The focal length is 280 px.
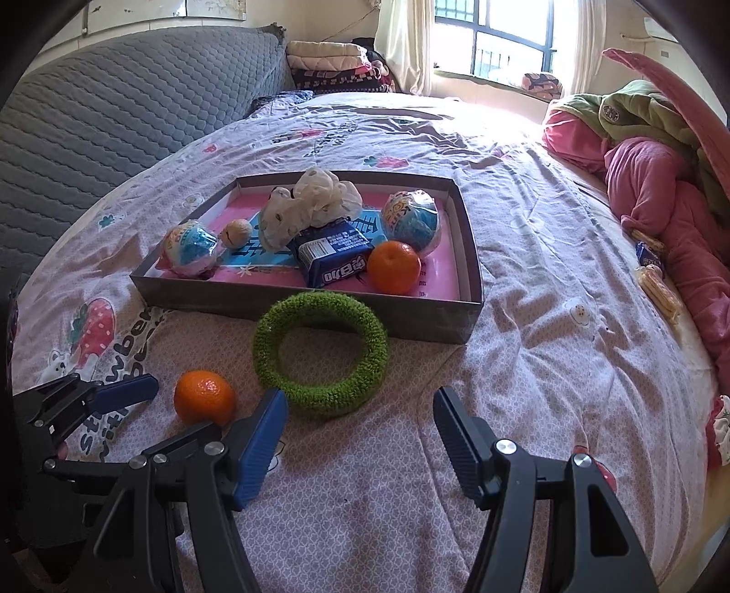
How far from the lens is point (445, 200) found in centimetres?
31.1

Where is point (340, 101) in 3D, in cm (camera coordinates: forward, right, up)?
(100.6, -10.1, 100.8)

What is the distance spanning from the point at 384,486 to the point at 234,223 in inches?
9.94

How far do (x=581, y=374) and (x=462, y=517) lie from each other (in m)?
0.138

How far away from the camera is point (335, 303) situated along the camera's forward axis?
0.510 ft

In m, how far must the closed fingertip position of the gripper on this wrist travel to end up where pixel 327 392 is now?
0.024

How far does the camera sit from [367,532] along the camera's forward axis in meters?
0.111

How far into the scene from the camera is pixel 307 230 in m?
0.222

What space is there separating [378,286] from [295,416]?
0.340 ft

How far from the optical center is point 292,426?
149mm

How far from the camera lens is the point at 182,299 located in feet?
0.653

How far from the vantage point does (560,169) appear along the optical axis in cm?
48.2

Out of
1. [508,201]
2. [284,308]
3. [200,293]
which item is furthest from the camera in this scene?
[508,201]

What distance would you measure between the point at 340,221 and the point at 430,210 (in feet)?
0.254

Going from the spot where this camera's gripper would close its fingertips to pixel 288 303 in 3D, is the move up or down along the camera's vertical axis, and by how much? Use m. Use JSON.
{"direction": "up", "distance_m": 0.046}

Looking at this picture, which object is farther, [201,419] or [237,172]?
[237,172]

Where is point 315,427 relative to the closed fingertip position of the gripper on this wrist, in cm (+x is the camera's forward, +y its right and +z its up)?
(1.8, -2.7, -2.4)

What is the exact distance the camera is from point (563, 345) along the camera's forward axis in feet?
0.597

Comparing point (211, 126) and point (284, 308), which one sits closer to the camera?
point (284, 308)

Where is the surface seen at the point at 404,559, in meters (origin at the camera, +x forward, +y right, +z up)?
(0.100, 0.021, -0.119)

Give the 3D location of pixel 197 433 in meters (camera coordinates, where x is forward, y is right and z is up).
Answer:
(0.122, -0.088, -0.061)

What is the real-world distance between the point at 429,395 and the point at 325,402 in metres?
0.062

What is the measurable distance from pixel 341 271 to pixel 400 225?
5.8 cm

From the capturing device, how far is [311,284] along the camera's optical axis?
0.210 metres

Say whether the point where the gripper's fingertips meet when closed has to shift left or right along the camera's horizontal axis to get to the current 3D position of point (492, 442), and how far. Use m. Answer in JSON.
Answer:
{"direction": "right", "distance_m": 0.042}

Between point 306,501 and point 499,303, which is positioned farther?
point 499,303

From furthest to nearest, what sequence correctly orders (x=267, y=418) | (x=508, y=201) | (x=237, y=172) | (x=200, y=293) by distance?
(x=237, y=172)
(x=508, y=201)
(x=200, y=293)
(x=267, y=418)
